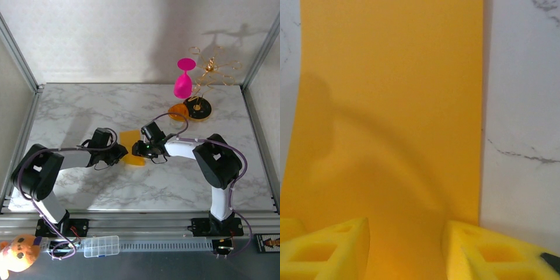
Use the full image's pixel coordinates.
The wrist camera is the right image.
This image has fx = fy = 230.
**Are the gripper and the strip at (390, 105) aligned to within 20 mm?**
no

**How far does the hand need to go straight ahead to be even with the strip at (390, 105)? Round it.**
Approximately 3 cm.

